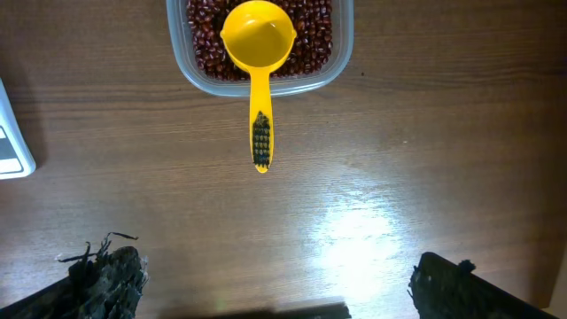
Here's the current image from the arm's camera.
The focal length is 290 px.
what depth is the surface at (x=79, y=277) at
7.0 centimeters, roughly.
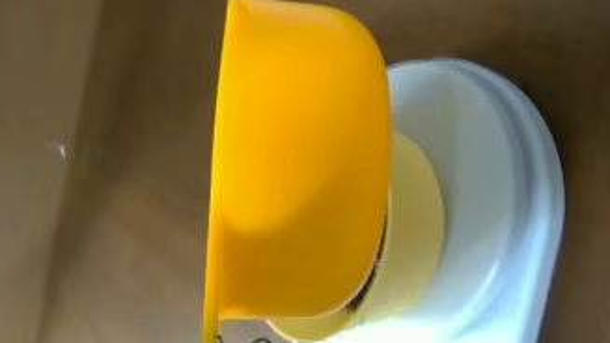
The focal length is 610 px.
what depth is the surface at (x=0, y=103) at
90.3 centimeters, roughly.
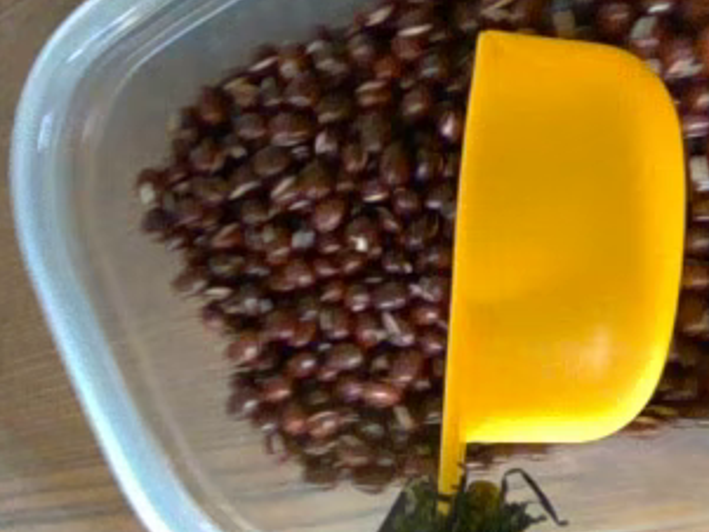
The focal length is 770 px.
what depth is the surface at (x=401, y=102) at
13.9 centimeters, roughly.
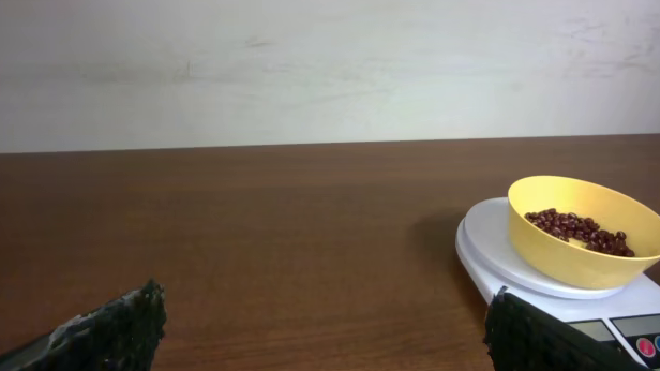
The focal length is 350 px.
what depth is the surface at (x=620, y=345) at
25.5 centimeters, roughly.
